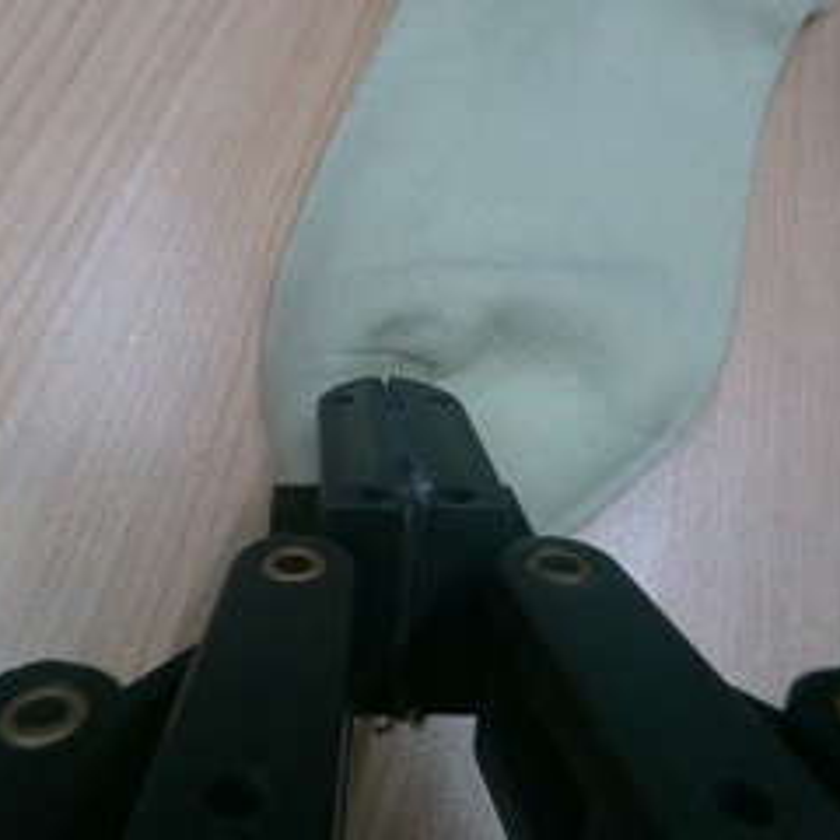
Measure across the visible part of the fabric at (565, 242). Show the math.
True size ≈ 7.6 cm
Opposite edges: (319, 169), (735, 293)
Size in the image = √((735 − 319)² + (293 − 169)²) = 434 px
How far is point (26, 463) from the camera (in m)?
0.114
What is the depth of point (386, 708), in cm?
7.8
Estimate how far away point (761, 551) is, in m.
0.112
